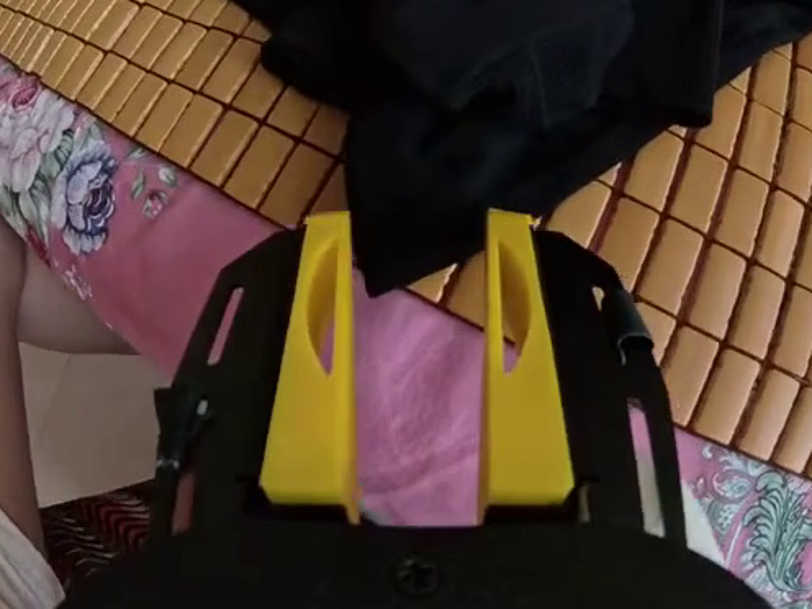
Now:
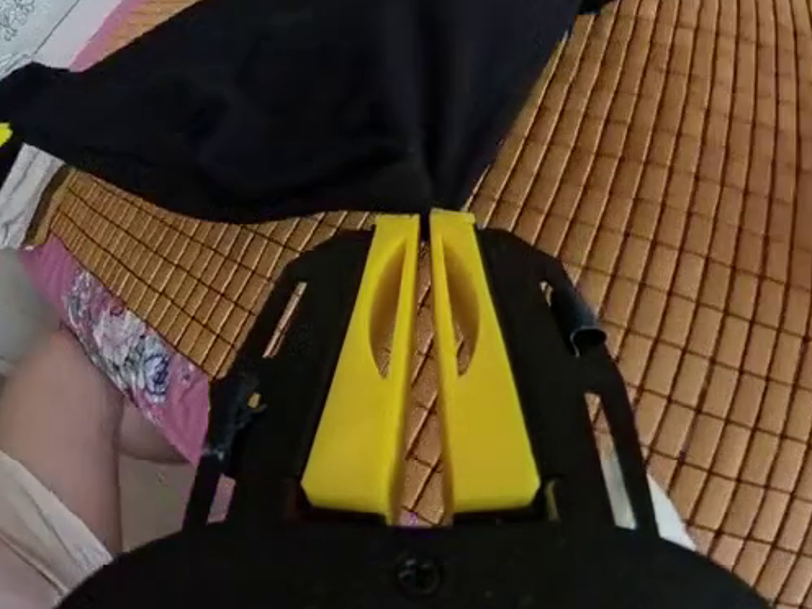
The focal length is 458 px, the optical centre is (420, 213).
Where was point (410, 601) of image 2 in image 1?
on the gripper
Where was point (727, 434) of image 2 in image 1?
out of view
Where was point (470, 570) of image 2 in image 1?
on the gripper
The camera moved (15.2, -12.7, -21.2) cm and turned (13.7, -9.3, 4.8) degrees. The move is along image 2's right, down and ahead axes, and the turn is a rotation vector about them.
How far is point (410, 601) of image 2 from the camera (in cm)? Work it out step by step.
Match in image 1: it moves with the camera, so can't triangulate
Depth by eye: about 4.1 cm
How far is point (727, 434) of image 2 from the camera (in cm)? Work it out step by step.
Match in image 1: out of view, so can't triangulate
Depth by eye: about 27.8 cm
